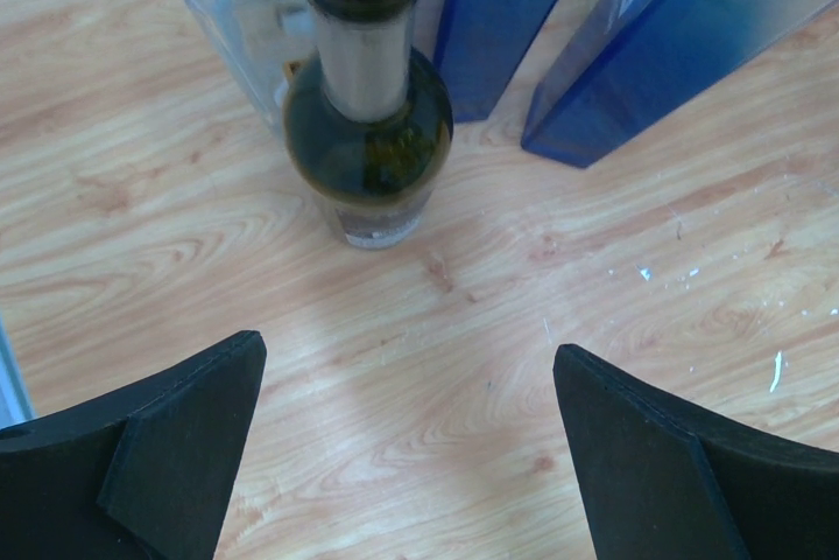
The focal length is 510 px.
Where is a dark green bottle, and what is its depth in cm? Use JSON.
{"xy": [368, 110], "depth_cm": 16.9}
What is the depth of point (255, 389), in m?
0.144
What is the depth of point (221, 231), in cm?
38.7
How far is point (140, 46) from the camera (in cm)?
38.9
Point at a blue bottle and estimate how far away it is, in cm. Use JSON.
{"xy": [653, 49], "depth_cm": 23.4}
